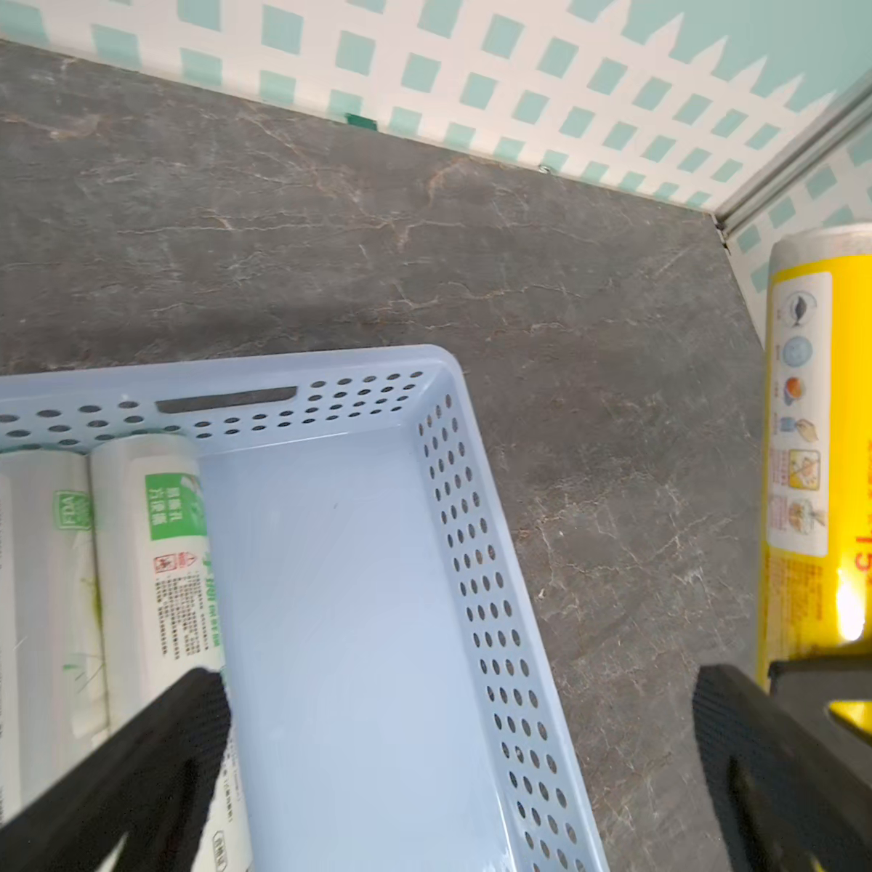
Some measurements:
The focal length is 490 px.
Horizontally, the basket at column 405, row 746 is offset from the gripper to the left.
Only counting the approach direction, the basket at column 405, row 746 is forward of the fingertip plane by 4 inches.
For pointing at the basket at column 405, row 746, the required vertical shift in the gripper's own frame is down.
